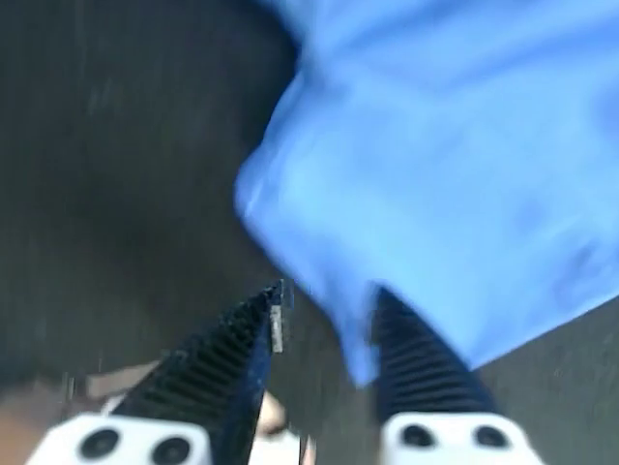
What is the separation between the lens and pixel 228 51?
0.487 ft

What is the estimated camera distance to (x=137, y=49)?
0.149 metres

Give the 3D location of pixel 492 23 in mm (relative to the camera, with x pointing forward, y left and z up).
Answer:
(141, -60, 64)

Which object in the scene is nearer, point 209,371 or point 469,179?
point 209,371

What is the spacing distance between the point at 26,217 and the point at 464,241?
17.3 cm

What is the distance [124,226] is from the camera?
0.586ft

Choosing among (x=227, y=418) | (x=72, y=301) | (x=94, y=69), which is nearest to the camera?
(x=227, y=418)

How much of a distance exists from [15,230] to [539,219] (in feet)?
0.680

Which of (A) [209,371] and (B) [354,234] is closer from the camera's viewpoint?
(A) [209,371]

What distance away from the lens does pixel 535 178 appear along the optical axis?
164 mm

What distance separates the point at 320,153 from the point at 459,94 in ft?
0.172

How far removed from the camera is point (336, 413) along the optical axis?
0.222 meters

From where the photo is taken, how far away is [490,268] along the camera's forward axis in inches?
6.71

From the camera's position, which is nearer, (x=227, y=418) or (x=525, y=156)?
(x=227, y=418)

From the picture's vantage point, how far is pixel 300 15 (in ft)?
0.462

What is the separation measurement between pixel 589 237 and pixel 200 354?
0.513 ft

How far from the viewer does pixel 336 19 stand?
14.0 centimetres

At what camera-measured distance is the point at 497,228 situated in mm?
164

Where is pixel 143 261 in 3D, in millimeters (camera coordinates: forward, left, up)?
(186, 68, -15)

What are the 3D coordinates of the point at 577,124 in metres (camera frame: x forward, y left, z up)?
(0.155, -0.096, 0.035)

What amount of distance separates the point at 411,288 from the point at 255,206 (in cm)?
6.7

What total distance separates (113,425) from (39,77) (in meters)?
0.130

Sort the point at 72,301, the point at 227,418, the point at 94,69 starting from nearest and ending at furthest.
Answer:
the point at 227,418, the point at 94,69, the point at 72,301
